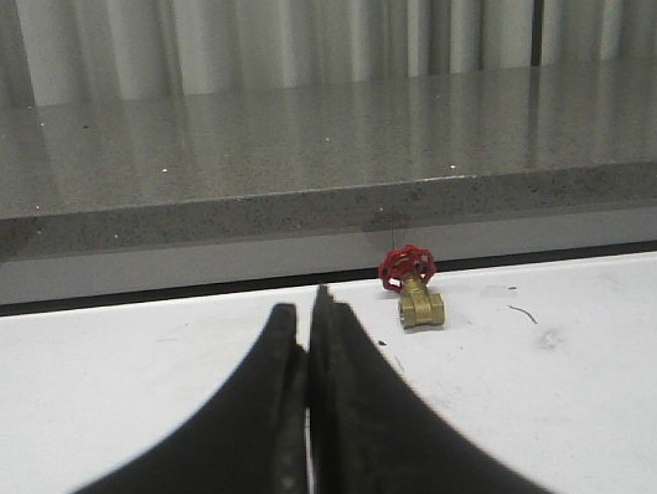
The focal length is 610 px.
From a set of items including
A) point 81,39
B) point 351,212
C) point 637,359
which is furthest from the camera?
point 81,39

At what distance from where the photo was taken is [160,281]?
0.585 metres

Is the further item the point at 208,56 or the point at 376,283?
the point at 208,56

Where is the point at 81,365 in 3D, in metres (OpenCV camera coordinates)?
(-0.196, 0.093, 0.486)

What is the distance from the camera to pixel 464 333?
49.3 centimetres

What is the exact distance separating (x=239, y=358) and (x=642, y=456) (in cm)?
27.6

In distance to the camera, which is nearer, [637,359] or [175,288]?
[637,359]

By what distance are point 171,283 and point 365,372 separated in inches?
20.55

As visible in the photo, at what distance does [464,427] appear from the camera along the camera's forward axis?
1.300 ft

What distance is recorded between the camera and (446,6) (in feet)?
3.683

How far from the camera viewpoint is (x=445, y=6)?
3.684ft

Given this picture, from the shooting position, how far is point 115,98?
3.722 ft

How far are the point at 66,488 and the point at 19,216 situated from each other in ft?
0.904

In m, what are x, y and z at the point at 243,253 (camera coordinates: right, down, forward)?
(-0.081, 0.006, 0.580)

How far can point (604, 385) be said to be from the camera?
42.5cm

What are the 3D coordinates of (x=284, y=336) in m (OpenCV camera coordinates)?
(-0.007, 0.015, 0.103)

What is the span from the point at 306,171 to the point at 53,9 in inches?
28.64

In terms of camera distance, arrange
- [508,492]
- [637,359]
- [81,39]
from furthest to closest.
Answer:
[81,39], [637,359], [508,492]

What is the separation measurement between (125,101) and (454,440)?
1.132 metres

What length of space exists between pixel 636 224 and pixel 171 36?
0.877 m

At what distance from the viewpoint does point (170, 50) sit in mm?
1140

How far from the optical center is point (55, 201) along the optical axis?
577mm

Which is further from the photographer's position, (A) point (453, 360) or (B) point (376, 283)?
(B) point (376, 283)
